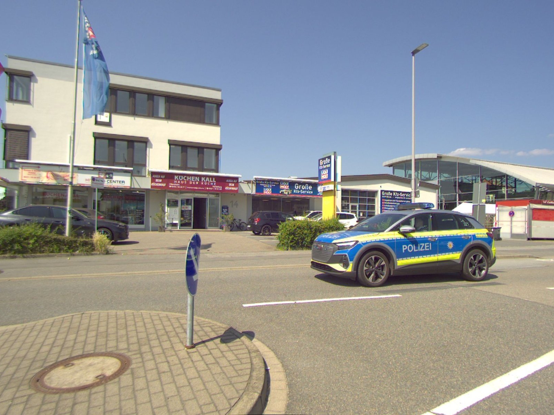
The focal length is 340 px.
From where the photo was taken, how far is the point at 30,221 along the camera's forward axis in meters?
10.5

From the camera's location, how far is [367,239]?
7.08 metres

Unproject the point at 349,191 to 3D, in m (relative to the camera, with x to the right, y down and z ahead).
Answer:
(7.97, -1.73, 37.81)

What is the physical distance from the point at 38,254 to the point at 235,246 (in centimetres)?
687

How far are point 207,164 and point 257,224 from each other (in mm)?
11233

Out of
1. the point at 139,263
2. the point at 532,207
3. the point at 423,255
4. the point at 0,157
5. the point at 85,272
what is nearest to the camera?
the point at 423,255

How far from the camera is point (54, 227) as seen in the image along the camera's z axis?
10.9 m

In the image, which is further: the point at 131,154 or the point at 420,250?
the point at 131,154

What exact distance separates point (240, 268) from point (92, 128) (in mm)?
19408

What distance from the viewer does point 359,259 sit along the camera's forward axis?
6983 mm

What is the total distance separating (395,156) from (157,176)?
39335mm

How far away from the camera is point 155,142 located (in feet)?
81.9

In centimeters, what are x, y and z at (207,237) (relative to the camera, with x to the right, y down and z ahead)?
(-369, 153, 1803)

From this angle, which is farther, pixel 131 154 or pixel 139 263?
pixel 131 154

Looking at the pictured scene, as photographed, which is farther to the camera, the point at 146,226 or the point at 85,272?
the point at 146,226

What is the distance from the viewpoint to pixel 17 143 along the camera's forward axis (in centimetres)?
2169

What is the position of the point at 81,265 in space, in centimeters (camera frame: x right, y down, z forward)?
(-538, 152, 931)

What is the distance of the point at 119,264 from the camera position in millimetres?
9496

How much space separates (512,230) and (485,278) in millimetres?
20115

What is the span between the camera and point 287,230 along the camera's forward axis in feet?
44.8

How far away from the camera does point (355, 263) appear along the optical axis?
6927 millimetres

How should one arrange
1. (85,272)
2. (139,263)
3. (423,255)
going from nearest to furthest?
1. (423,255)
2. (85,272)
3. (139,263)

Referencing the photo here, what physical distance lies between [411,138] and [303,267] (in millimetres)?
9889
